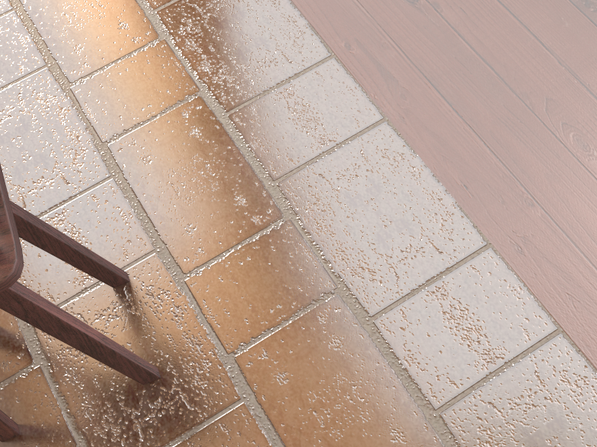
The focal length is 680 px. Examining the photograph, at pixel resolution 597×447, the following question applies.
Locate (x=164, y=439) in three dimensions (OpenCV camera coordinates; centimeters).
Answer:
(-35, 57, 176)

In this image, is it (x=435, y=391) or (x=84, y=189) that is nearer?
(x=435, y=391)

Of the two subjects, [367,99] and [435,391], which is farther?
[367,99]

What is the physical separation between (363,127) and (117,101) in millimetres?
811

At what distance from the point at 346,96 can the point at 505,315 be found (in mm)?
846

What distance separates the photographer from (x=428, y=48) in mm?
2247

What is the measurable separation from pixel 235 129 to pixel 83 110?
20.2 inches

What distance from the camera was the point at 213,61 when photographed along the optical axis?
227 cm

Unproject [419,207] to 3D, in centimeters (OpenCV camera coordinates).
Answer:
(36, -5, 200)

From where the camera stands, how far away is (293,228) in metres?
2.00

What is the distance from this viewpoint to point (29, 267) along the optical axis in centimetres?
199

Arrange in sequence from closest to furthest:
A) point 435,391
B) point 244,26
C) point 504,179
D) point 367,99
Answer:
point 435,391
point 504,179
point 367,99
point 244,26

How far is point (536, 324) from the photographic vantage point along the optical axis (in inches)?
72.1

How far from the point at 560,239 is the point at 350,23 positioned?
1.00m

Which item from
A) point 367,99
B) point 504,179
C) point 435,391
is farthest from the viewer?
point 367,99

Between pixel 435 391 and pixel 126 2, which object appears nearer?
pixel 435 391

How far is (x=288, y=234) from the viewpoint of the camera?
78.3 inches

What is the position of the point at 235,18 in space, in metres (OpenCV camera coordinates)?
(-0.22, -0.71, 2.35)

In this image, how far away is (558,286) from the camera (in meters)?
1.87

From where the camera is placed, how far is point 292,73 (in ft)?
7.34

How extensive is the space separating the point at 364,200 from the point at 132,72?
91cm

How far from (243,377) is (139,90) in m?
1.03

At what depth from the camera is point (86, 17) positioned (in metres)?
2.39
